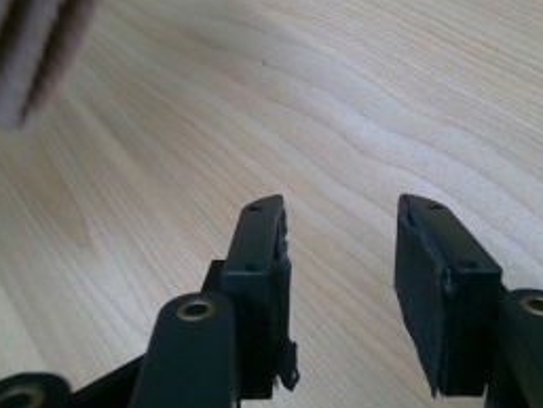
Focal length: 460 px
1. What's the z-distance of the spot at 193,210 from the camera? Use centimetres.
19.4
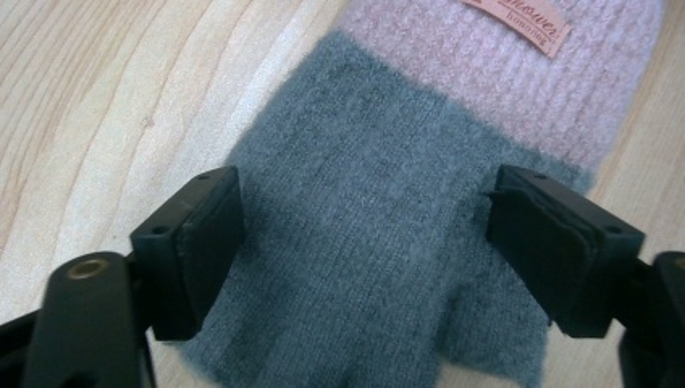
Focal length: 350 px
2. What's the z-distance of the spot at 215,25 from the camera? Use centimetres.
13.0
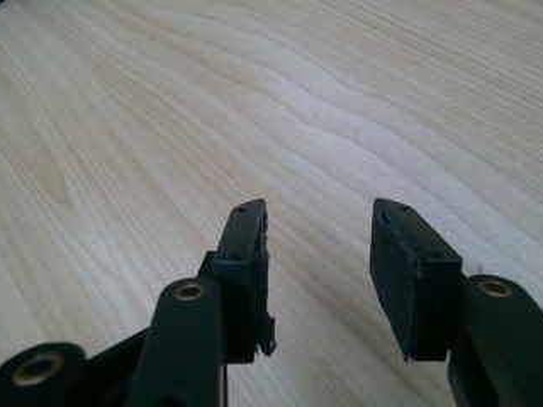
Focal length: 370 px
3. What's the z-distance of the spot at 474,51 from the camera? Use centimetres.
16.7
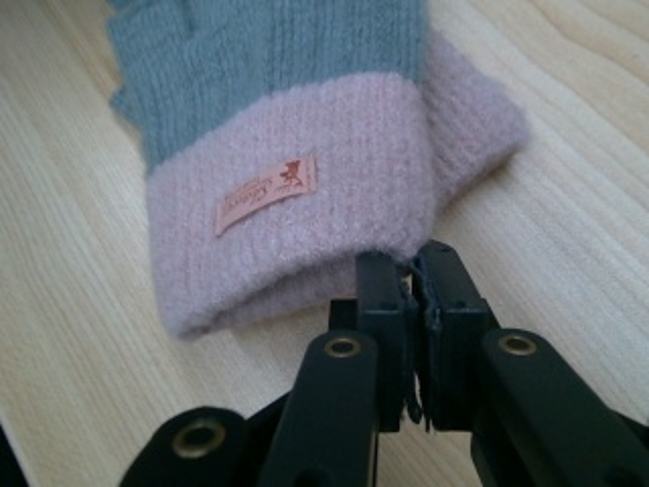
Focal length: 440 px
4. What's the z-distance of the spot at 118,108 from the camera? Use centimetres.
16.8
